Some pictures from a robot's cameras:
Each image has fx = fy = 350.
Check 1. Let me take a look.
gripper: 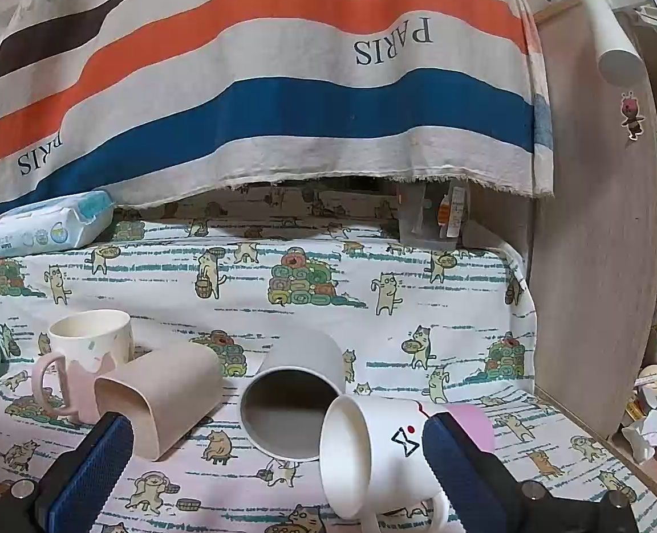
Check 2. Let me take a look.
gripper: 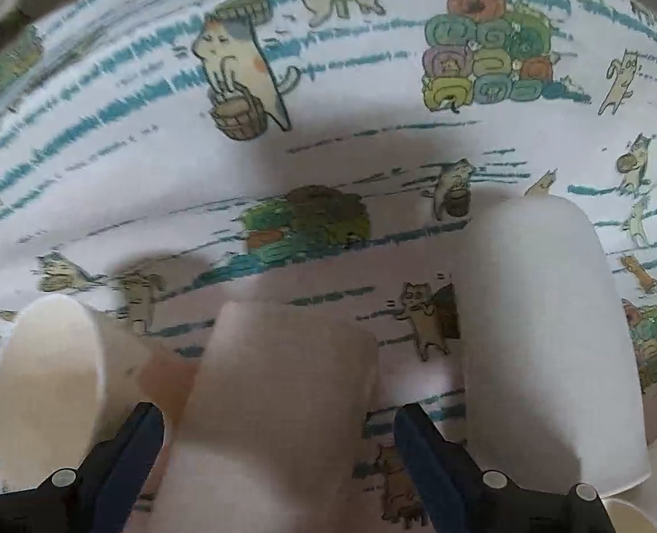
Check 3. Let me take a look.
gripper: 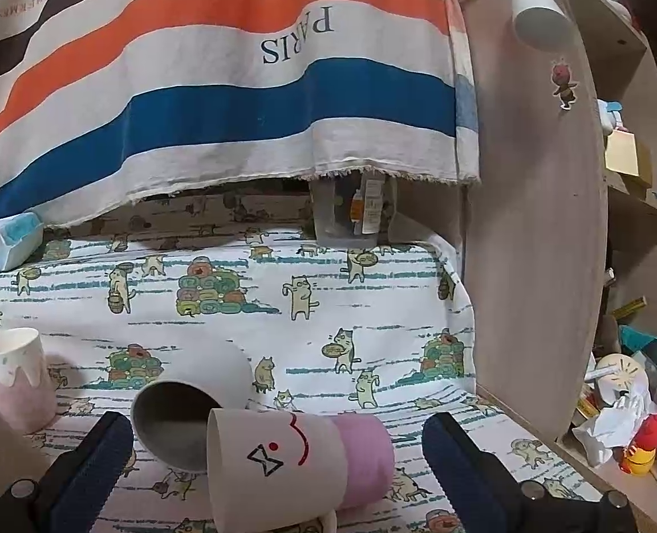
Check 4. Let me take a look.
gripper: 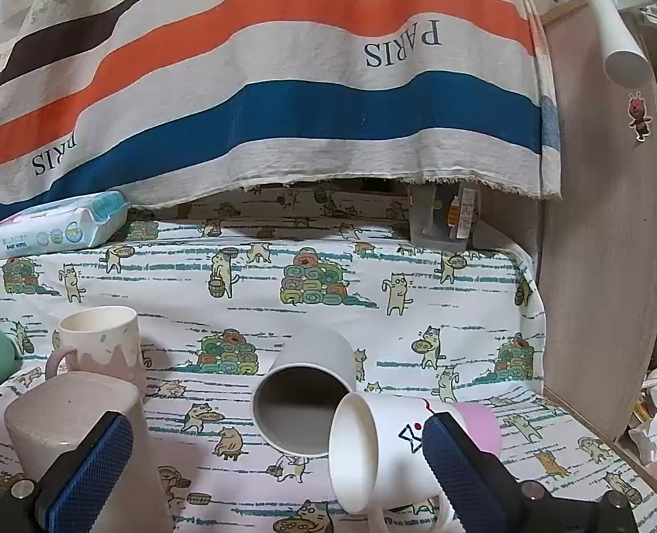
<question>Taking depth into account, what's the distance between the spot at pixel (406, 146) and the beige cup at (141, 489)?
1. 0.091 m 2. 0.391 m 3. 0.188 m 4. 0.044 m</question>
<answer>2</answer>
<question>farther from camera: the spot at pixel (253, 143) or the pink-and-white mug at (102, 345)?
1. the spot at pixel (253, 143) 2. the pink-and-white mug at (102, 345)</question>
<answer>1</answer>
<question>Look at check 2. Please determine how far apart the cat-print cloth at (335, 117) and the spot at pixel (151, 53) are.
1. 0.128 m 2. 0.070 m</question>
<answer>2</answer>
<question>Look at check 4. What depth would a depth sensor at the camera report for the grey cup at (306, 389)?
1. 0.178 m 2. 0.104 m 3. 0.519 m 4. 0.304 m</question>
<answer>4</answer>
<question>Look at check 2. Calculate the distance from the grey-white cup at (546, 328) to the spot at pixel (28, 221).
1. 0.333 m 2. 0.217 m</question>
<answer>2</answer>
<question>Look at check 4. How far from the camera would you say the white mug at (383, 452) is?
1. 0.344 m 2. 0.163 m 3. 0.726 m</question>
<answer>2</answer>
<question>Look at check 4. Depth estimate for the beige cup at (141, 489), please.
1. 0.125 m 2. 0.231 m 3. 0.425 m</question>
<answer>1</answer>
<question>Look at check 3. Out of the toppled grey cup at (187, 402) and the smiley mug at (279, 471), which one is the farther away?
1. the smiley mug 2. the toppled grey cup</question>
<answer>2</answer>
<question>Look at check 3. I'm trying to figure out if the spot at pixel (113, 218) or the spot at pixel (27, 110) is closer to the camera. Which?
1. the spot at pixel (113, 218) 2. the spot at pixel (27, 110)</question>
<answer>2</answer>
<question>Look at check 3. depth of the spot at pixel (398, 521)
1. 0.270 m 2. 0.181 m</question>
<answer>2</answer>
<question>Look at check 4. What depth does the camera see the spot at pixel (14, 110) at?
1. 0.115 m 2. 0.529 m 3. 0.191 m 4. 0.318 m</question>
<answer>4</answer>
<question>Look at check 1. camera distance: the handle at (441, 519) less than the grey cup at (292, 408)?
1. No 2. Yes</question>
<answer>2</answer>
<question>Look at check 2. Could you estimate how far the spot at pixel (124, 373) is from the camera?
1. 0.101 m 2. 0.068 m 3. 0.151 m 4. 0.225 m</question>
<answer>1</answer>
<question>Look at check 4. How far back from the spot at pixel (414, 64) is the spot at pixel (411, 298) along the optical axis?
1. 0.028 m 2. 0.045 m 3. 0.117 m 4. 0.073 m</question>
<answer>4</answer>
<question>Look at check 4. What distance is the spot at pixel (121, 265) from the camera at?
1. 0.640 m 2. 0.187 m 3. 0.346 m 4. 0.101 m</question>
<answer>3</answer>
